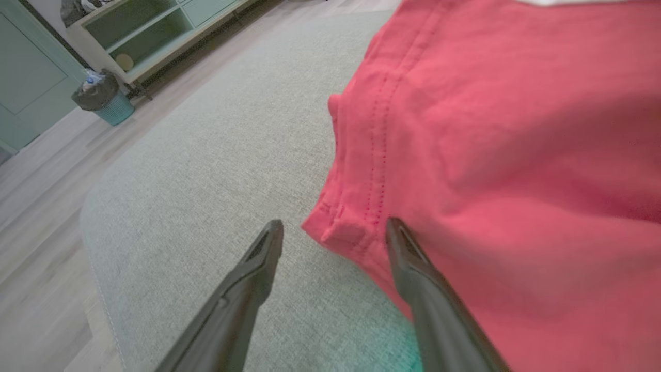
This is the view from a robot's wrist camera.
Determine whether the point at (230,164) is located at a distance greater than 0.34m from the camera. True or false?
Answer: false
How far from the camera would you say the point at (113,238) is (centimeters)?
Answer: about 23.7cm
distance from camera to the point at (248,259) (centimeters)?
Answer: about 8.5cm
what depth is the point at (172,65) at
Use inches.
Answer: about 75.0in
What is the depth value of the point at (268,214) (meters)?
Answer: about 0.164m
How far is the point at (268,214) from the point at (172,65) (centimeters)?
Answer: about 236.1cm
